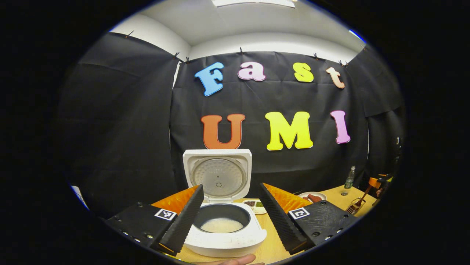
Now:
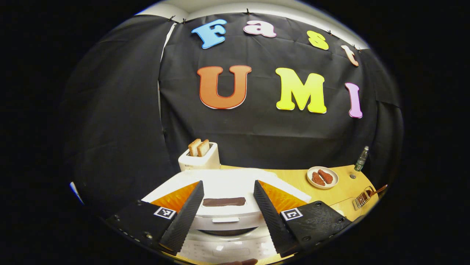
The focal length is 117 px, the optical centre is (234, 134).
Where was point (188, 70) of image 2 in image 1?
[193, 116]
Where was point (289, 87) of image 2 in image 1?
[277, 129]
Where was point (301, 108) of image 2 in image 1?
[288, 147]
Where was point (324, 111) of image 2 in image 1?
[310, 145]
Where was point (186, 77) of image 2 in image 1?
[192, 123]
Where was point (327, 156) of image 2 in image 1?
[318, 182]
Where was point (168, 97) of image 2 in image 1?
[177, 140]
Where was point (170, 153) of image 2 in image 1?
[178, 186]
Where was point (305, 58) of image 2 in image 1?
[291, 97]
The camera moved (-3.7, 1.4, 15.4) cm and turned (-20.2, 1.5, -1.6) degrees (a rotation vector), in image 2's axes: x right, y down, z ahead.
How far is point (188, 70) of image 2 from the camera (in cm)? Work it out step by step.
Same point in image 1: (193, 116)
Lens distortion: too large to triangulate
Depth by eye ≈ 61.7 cm
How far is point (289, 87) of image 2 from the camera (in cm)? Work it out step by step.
Same point in image 1: (277, 129)
Lens distortion: too large to triangulate
Depth by eye ≈ 60.8 cm
